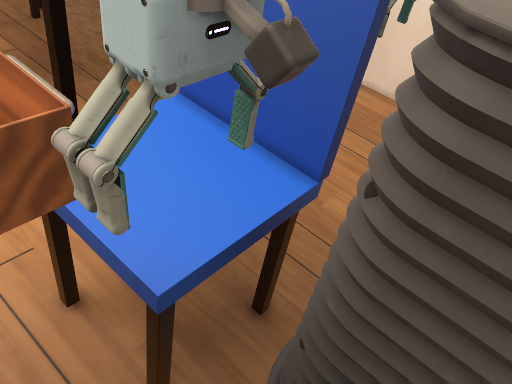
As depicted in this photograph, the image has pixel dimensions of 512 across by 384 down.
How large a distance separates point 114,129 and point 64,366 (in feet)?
3.169

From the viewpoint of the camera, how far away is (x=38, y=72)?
197.3 centimetres

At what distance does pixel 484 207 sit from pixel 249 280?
984mm

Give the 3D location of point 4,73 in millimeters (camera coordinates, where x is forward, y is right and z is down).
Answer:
(365, -213, -100)

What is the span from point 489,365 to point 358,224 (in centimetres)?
18.5

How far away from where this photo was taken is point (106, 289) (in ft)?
3.878

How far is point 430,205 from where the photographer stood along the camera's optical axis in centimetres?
39.3

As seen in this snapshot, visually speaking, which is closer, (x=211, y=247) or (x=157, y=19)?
(x=157, y=19)

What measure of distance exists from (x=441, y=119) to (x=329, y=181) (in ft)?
4.471

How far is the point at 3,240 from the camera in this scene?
1.248 metres

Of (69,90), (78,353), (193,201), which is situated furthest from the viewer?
(69,90)

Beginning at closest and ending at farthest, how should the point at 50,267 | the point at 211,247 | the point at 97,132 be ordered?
the point at 97,132 < the point at 211,247 < the point at 50,267

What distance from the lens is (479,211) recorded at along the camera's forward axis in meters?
0.356

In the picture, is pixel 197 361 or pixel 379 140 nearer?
pixel 197 361

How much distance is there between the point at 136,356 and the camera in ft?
3.463

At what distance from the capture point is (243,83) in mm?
316

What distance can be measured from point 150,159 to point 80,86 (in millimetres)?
1282

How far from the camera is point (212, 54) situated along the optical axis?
0.796ft

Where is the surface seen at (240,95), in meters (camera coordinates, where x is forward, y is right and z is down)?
(0.334, -0.012, -0.075)

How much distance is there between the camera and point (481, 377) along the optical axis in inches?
16.82

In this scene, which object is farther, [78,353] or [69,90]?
[69,90]

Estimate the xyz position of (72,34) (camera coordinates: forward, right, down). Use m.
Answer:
(2.322, -0.987, -0.847)

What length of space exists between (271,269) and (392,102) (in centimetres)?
159.3
